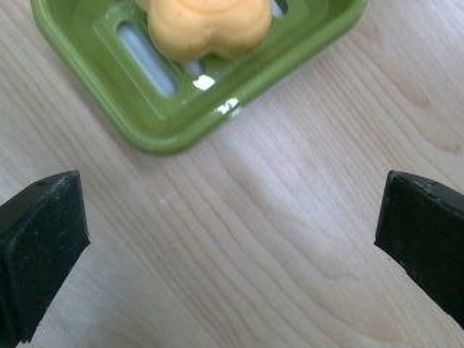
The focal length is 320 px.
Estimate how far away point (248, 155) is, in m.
0.170
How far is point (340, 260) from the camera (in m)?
0.175
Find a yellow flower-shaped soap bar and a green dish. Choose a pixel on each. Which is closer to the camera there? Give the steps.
Yellow flower-shaped soap bar: pixel (197, 28), depth ≈ 11.8 cm
Green dish: pixel (161, 122), depth ≈ 15.1 cm
Depths: 11.8 < 15.1
Closer: yellow flower-shaped soap bar
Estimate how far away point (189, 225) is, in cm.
16.9
